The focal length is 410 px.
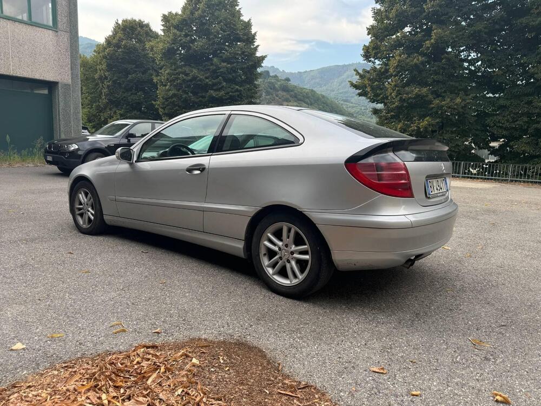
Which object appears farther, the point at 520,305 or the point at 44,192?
the point at 44,192

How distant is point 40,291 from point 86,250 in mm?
1202

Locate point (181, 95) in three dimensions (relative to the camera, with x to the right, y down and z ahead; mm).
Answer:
(-6329, -7637, 29266)

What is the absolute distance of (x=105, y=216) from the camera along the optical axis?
498 cm

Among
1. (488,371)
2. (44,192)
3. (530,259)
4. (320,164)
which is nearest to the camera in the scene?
(488,371)

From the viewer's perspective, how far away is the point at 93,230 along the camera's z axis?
509 cm

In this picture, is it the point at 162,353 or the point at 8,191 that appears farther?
the point at 8,191

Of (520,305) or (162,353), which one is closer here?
(162,353)

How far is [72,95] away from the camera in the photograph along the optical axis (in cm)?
1711

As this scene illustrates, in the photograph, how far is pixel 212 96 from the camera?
28859 millimetres

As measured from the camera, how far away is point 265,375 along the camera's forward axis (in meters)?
2.26

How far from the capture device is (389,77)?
70.5ft

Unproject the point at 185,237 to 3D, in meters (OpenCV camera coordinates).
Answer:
(-0.86, 0.35, 4.14)

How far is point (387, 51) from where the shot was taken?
20906 millimetres

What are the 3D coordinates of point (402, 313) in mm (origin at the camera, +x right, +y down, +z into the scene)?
(1004, 843, 3137)

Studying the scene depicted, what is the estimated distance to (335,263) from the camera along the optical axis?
10.3ft

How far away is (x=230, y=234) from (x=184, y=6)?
31.5 meters

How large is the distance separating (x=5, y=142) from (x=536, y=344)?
18.0 metres

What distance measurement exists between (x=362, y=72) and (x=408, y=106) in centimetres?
386

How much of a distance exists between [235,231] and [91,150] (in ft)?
27.8

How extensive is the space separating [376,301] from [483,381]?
3.75 ft

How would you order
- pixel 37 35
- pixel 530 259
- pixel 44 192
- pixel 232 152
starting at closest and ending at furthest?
pixel 232 152 → pixel 530 259 → pixel 44 192 → pixel 37 35

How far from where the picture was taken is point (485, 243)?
5461 millimetres
